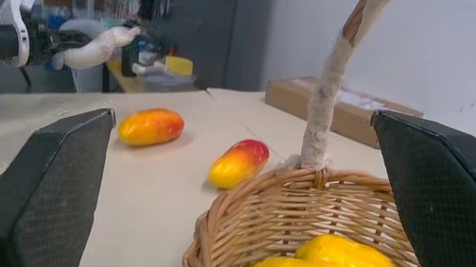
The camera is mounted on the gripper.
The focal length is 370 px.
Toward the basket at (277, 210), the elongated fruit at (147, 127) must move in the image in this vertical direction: down.
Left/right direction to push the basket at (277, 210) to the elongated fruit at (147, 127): left.
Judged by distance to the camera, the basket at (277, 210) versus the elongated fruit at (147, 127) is closer.
